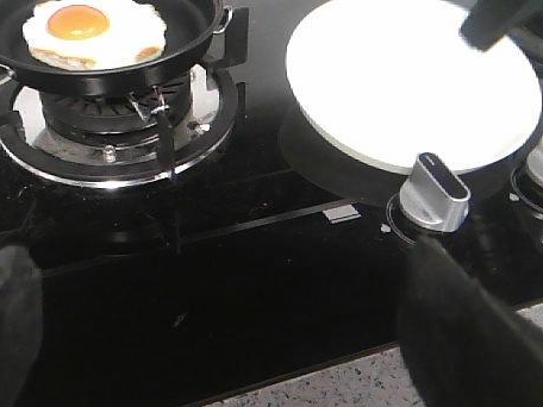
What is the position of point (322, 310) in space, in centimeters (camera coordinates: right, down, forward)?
(2.7, 5.8, 32.7)

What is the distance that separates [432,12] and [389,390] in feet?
1.027

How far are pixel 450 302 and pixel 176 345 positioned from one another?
0.234 meters

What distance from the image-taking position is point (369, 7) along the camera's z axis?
47.1 centimetres

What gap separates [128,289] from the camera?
0.327 m

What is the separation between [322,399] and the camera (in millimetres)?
294

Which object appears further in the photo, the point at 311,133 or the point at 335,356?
the point at 311,133

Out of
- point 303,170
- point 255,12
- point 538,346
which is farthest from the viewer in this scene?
point 255,12

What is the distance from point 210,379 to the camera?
295mm

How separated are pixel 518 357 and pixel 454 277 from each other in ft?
0.057

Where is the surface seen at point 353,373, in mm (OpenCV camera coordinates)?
(41, 85, 304)

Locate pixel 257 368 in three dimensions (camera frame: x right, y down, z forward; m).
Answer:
(-0.007, 0.083, 0.301)

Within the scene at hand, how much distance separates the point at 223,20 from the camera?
423 millimetres

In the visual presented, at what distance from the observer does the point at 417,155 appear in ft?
1.180

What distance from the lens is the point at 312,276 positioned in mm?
341

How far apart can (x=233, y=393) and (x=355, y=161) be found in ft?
0.617

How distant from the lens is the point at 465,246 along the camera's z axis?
0.363 m

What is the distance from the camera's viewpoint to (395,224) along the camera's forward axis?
0.370 meters

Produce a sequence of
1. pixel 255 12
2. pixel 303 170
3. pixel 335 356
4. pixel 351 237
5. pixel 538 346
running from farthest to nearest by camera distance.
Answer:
pixel 255 12 > pixel 303 170 > pixel 351 237 > pixel 335 356 > pixel 538 346

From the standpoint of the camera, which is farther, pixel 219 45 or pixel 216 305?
pixel 219 45

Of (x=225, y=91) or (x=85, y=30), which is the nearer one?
(x=85, y=30)

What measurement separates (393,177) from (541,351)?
1.084 ft

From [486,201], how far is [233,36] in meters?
0.217
